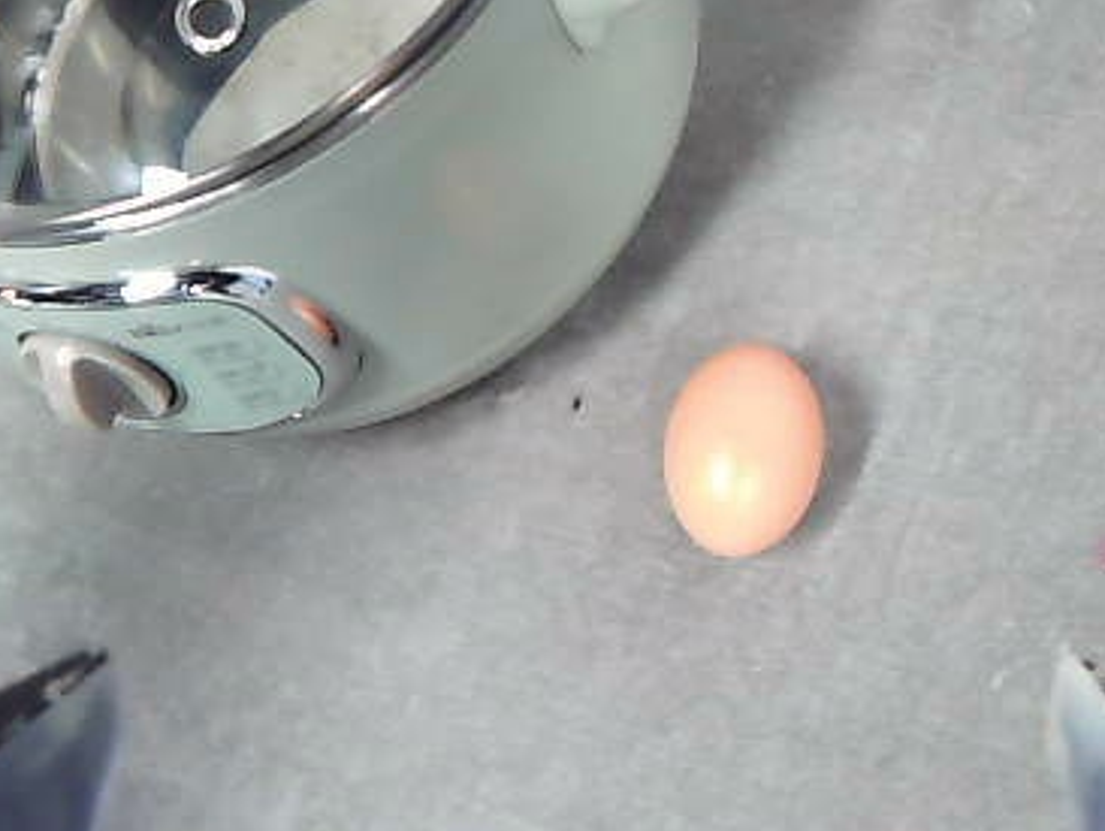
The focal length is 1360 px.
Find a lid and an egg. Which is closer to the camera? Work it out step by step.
Lid: pixel (25, 37), depth ≈ 41.7 cm
Egg: pixel (750, 427), depth ≈ 35.3 cm
Comparison: 35.3 < 41.7
Closer: egg
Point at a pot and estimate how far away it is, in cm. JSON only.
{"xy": [252, 83], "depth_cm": 45.5}
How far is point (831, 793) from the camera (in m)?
0.35
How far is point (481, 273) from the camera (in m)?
0.36
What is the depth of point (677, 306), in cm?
41.4
